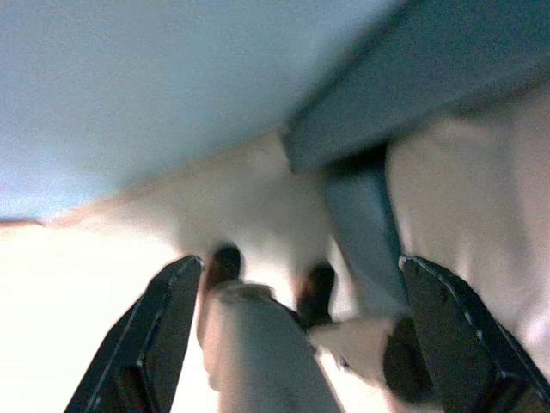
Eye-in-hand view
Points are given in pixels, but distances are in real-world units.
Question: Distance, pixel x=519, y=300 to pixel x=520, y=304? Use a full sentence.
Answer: In the real scene, pixel x=519, y=300 and pixel x=520, y=304 are separated by 3mm, point to point.

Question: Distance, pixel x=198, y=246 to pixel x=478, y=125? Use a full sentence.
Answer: In the real scene, pixel x=198, y=246 and pixel x=478, y=125 are separated by 512mm, point to point.

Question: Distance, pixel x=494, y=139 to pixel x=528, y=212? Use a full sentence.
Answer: In the real scene, pixel x=494, y=139 and pixel x=528, y=212 are separated by 67mm, point to point.

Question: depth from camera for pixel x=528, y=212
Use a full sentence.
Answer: Relative to the camera, pixel x=528, y=212 sits at a depth of 285mm.

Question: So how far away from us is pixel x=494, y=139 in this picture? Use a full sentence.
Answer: Along the camera's viewing axis, pixel x=494, y=139 is 298mm out.

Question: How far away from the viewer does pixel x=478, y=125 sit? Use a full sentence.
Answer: The distance between the camera and pixel x=478, y=125 comes out to 310mm.

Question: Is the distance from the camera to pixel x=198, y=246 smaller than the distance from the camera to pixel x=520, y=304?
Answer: no

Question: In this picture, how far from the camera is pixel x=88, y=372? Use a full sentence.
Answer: The camera is separated from pixel x=88, y=372 by 65mm.

